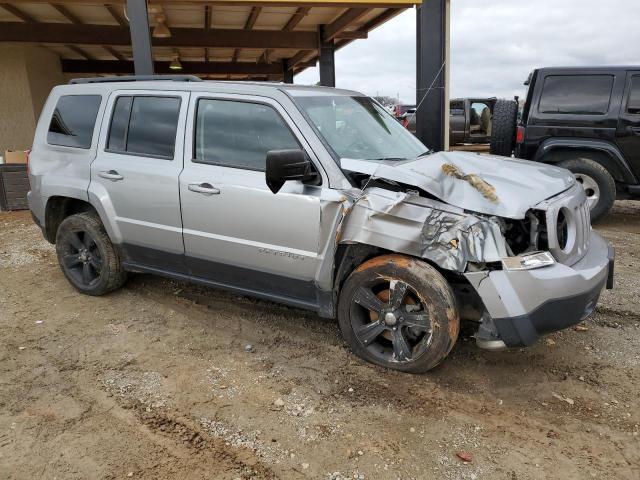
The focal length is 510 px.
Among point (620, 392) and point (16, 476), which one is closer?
point (16, 476)

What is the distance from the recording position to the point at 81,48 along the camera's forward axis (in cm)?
1302

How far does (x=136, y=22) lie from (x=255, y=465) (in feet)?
20.2

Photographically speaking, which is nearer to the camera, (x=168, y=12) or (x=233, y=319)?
(x=233, y=319)

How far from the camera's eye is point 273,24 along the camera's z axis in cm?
1118

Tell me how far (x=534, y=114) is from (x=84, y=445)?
23.2 feet

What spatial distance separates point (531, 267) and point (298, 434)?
5.21 ft

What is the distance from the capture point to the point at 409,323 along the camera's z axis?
10.5 feet

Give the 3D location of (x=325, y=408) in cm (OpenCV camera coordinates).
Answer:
(3, 99, 299)

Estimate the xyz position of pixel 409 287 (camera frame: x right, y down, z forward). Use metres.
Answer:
(0.55, 0.29, 3.13)

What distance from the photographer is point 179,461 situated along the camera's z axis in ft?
8.41

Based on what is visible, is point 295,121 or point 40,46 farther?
point 40,46

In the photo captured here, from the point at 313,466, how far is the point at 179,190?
7.46ft

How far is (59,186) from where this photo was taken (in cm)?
463

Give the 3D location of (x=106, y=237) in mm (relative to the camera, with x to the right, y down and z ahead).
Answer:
(-1933, -23, 4586)

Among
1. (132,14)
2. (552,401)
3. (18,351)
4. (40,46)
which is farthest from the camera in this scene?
(40,46)

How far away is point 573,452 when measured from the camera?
257 centimetres

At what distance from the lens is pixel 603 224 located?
747 centimetres

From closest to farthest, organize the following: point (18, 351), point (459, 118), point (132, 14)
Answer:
point (18, 351)
point (132, 14)
point (459, 118)

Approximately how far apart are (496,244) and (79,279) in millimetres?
3843

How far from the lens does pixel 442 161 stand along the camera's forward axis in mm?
3510

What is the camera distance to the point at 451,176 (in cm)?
317

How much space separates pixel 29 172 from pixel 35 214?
0.41 m
